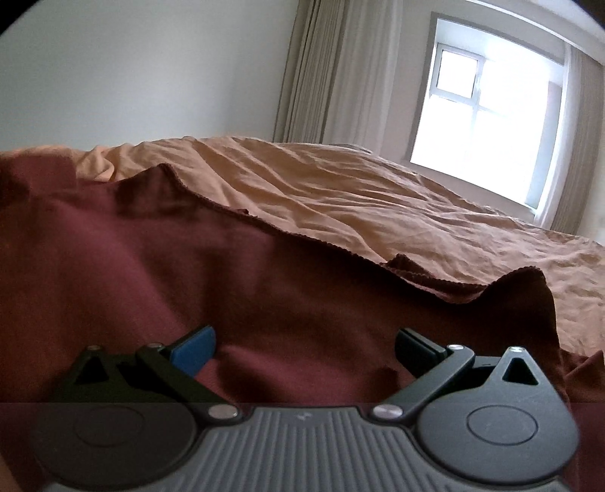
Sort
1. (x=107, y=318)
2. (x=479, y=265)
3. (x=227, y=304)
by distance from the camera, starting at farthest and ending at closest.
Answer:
1. (x=479, y=265)
2. (x=227, y=304)
3. (x=107, y=318)

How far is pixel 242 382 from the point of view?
0.121 metres

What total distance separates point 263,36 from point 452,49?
213.2 centimetres

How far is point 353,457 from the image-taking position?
43mm

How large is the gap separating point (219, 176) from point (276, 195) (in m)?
0.113

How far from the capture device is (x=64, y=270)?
124 mm

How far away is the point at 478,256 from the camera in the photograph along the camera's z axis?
325 millimetres

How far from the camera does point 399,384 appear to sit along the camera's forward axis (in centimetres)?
12.7

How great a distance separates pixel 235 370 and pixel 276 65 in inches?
115.75

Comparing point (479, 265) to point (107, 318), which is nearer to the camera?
point (107, 318)

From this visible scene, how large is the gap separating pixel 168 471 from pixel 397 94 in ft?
9.374

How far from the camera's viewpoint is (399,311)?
177mm

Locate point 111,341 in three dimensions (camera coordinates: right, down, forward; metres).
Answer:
(-0.093, 0.038, 0.109)

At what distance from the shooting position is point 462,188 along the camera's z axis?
2.239 m

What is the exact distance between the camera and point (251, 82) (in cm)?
209.7

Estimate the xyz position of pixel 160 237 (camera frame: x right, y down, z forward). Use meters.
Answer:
(-0.109, -0.019, 0.193)

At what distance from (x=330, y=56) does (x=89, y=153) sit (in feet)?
8.780

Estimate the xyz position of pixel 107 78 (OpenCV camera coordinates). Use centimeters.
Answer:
(-112.6, -106.0, 105.0)

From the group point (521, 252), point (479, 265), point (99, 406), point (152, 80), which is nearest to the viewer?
point (99, 406)

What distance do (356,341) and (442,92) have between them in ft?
11.091

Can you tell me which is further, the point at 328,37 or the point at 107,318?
the point at 328,37

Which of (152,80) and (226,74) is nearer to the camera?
(152,80)

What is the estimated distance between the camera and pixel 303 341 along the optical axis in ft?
0.484
